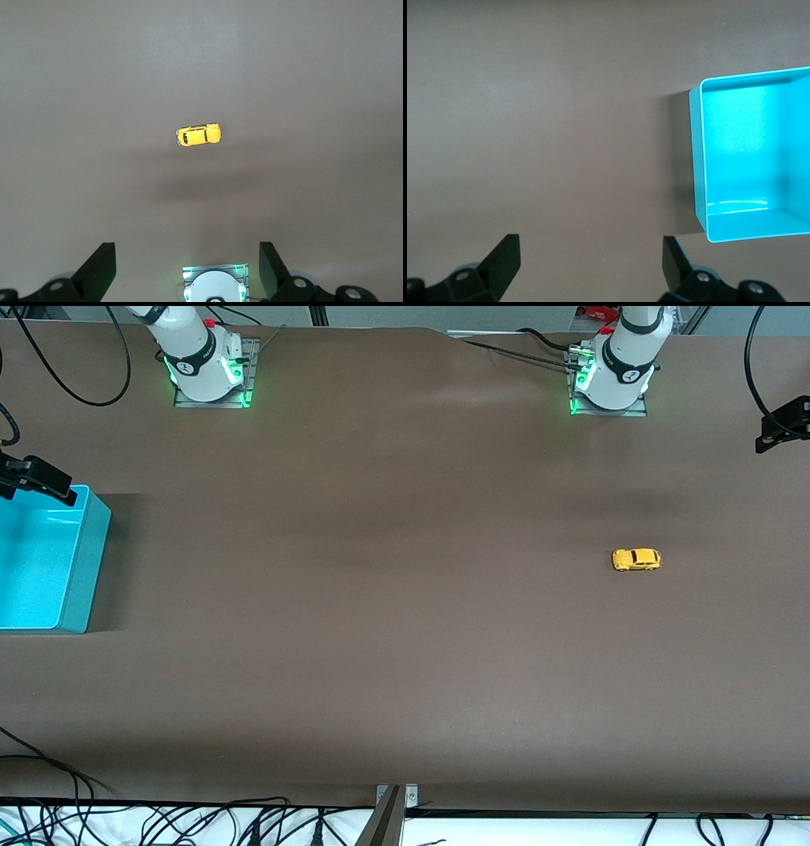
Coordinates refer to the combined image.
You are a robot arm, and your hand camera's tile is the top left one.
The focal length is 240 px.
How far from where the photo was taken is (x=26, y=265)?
711mm

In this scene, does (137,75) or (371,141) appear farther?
(371,141)

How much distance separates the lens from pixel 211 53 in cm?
56.4

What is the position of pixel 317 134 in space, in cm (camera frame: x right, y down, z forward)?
(29.1, -4.9, 61.8)

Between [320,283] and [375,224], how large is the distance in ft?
0.794

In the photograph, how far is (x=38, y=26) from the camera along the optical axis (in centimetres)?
54.4

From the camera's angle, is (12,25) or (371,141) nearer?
(12,25)

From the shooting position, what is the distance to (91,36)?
0.551 m

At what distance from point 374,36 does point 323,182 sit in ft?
1.202

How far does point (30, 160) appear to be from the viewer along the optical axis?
62.7 cm

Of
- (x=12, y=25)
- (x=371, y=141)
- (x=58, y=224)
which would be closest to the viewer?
(x=12, y=25)

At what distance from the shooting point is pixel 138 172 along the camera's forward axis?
2.097 feet

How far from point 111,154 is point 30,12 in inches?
14.21

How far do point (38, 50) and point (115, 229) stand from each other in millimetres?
486

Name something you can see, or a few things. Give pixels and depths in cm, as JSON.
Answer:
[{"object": "car", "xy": [198, 135], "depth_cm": 58.2}]

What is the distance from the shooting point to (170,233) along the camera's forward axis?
2.257 feet

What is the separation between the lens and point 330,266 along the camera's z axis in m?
0.725

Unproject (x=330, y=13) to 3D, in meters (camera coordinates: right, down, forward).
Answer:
(0.287, -0.315, 0.545)
